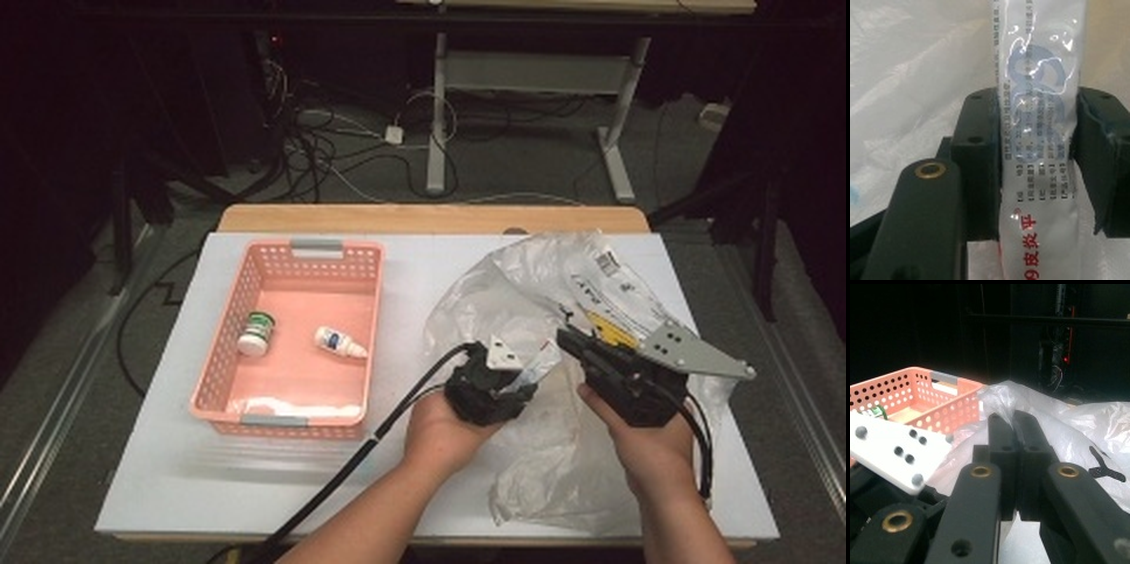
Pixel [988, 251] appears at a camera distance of 109 millimetres.
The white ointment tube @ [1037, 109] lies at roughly 90 millimetres from the camera.
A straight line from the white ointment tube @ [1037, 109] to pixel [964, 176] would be 26 millimetres long.
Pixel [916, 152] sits 133 millimetres from the camera.
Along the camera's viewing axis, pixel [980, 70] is 150 millimetres out.
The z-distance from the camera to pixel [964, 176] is 80 millimetres.
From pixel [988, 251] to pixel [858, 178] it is 55 millimetres.
